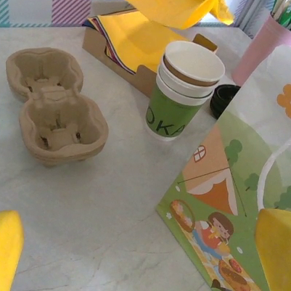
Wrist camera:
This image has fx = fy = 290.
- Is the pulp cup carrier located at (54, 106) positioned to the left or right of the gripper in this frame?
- left
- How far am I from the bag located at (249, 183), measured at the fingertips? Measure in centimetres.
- 18.3 cm
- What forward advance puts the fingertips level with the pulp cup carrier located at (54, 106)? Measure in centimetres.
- 29.1 cm
